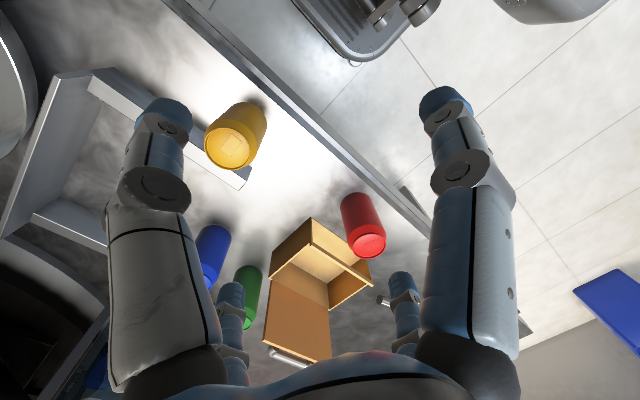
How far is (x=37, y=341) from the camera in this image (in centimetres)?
49.2

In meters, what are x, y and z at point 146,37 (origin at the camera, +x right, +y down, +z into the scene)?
(-0.219, -0.205, 0.313)

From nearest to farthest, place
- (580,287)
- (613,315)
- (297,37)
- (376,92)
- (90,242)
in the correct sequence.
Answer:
1. (90,242)
2. (297,37)
3. (376,92)
4. (613,315)
5. (580,287)

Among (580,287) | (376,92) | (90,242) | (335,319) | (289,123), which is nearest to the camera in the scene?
(289,123)

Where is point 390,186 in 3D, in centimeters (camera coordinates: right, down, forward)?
(16.0, -3.1, 56.4)

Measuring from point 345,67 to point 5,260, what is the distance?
46.81 inches

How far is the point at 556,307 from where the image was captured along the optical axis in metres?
2.242

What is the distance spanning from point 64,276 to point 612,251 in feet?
10.060

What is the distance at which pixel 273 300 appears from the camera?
0.430 m

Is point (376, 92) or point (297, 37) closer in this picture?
point (297, 37)

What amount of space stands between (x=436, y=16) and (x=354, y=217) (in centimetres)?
111.4

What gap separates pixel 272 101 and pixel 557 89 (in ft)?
5.115

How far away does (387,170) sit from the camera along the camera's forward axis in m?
1.407

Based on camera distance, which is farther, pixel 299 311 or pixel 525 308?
pixel 525 308

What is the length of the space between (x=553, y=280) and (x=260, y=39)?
2.723 meters

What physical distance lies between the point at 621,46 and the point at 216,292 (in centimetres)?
194.3

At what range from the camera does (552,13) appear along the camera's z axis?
0.764 feet

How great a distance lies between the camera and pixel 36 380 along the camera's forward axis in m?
0.605

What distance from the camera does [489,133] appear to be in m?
1.323

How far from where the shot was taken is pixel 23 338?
48.3 centimetres

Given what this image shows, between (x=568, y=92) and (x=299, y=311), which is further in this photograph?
(x=568, y=92)

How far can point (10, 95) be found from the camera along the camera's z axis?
0.327m

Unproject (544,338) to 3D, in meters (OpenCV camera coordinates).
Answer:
(2.290, 1.413, 2.531)
